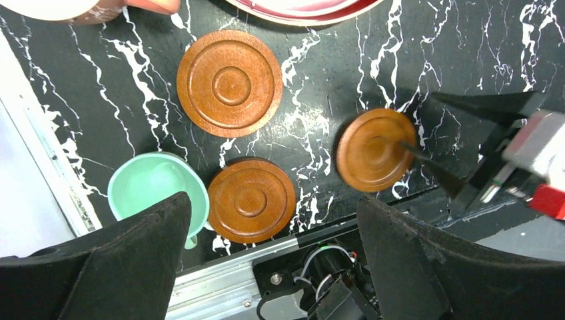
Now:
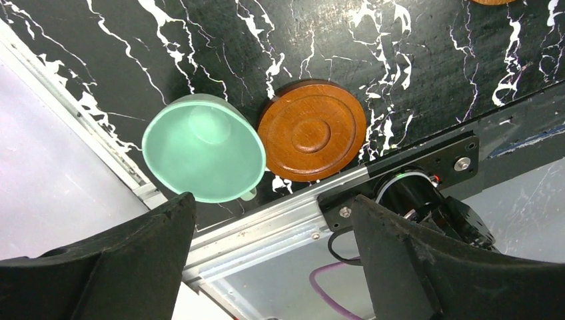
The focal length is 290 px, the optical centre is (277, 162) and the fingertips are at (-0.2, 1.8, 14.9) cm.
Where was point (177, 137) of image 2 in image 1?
[138, 186]
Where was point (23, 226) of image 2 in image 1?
out of view
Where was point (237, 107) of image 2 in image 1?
[193, 169]
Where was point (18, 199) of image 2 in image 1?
out of view
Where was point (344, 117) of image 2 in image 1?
[278, 190]
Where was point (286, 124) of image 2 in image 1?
[231, 189]
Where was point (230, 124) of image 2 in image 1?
[185, 182]
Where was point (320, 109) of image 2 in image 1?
[260, 181]
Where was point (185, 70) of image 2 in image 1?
[158, 135]
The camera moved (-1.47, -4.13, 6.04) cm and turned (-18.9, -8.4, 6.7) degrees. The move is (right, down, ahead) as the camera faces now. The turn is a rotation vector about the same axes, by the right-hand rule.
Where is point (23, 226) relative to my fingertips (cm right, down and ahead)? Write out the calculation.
In image 1: out of view, so can't triangulate
Depth ≈ 21.7 cm
Right of the camera ≈ -19.3 cm
Down from the camera ≈ 4.8 cm
From the fingertips = (right, down, depth) - fingertips = (-19.3, 4.8, 21.7) - (-0.2, 1.8, 14.9) = (-19.1, 3.0, 6.8) cm
Between the fingers? no
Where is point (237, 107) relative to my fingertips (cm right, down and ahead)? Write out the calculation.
In image 1: (193, 169)
Lens distortion: small
With the camera's turn undone = (193, 169) rotated by (18.9, 8.4, -6.7) degrees = (231, 80)
Shift in y = 80 - 107 = -27 px
Pixels from centre = 80 - 162 = -82 px
Depth = (focal length × move down - pixels from centre × move ahead) / shift = (290 × (-4.13) - (-82) × 6.04) / (-27) = (-1197.7 - (-495.28)) / (-27) = -702.42 / (-27) = 26.0 cm
Right of the camera = (x - centre x) × depth / focal length = (237 - 277) × 26.0 / 290 = -3.6 cm
Down from the camera = (y - centre y) × depth / focal length = (107 - 162) × 26.0 / 290 = -4.9 cm
From the fingertips = (right, down, depth) - fingertips = (-3.6, -4.9, 26.0) - (-0.2, 1.8, 14.9) = (-3.4, -6.7, 11.1) cm
Between the fingers? no
